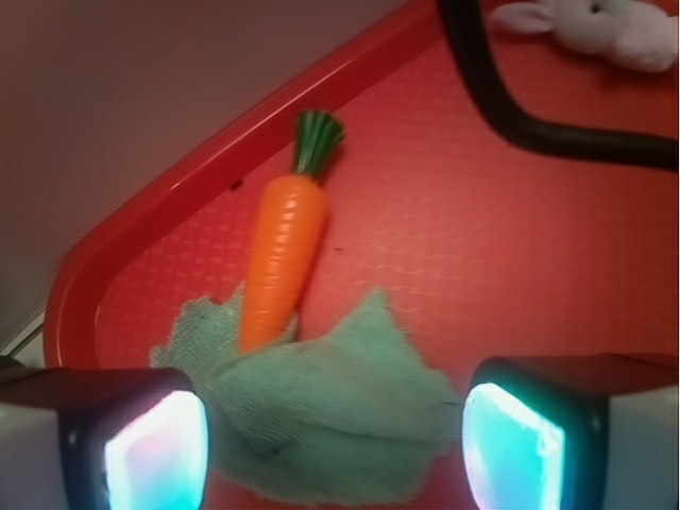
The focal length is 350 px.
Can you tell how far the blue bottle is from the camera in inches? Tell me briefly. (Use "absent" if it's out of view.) absent
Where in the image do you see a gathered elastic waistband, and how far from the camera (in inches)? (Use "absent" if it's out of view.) absent
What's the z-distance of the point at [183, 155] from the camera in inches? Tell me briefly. Around 6.6 inches.
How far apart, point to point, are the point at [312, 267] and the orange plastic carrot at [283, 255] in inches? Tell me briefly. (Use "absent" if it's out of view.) Around 0.9 inches.
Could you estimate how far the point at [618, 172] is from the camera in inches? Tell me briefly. Roughly 5.8 inches from the viewpoint.
